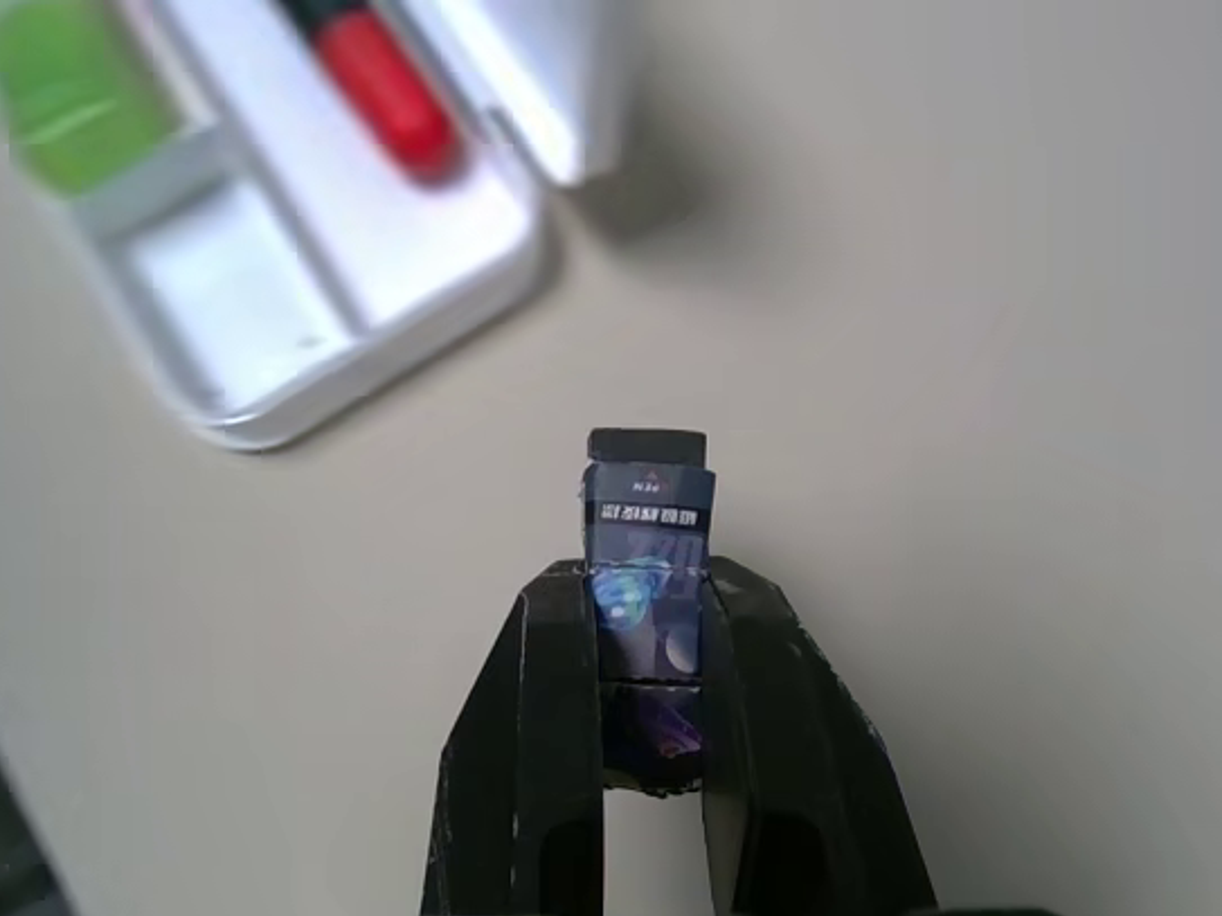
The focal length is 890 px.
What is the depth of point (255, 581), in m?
0.181
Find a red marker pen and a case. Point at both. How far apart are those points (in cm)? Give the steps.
Red marker pen: pixel (376, 77), depth ≈ 18.5 cm
Case: pixel (277, 268), depth ≈ 19.1 cm
Offset in the image plane ≈ 4.4 cm
Depth offset = 19.1 − 18.5 = 0.6 cm
Total distance = √(offset in the image plane² + depth offset²) = √(4.4² + 0.6²) = 4.4 cm
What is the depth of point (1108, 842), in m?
0.169
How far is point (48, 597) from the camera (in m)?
0.181
